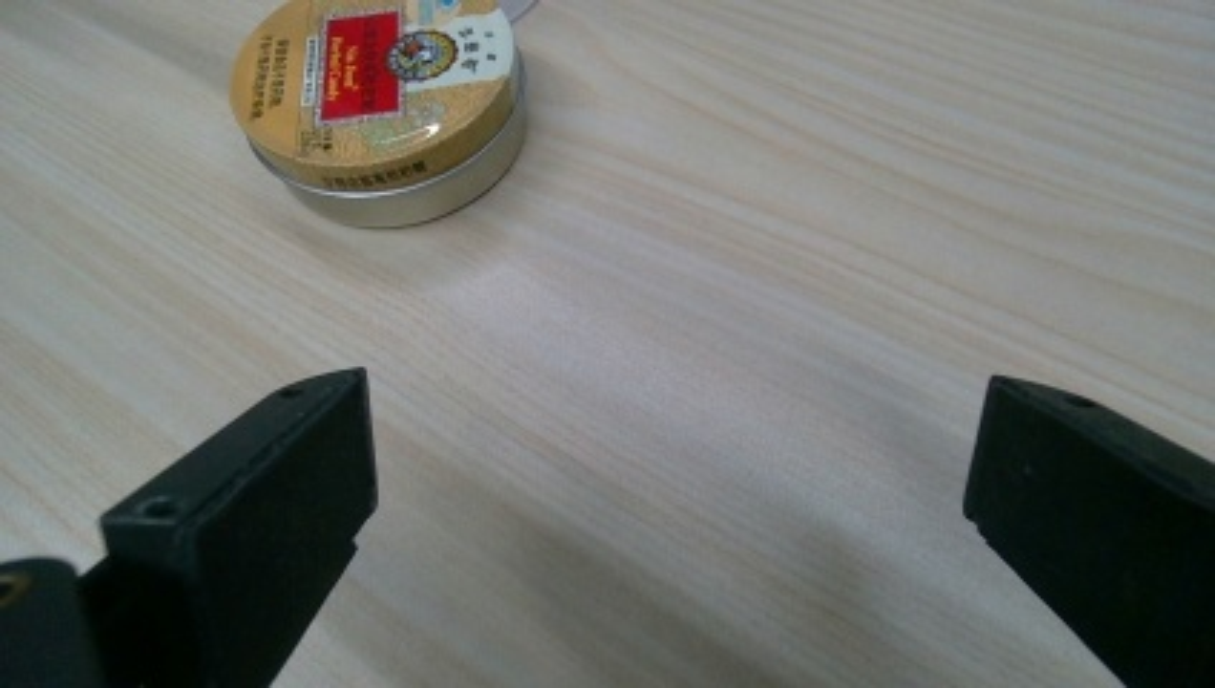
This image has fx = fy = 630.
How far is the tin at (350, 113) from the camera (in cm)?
14.7
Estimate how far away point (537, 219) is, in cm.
15.7
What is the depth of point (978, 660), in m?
0.11
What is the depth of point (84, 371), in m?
0.14
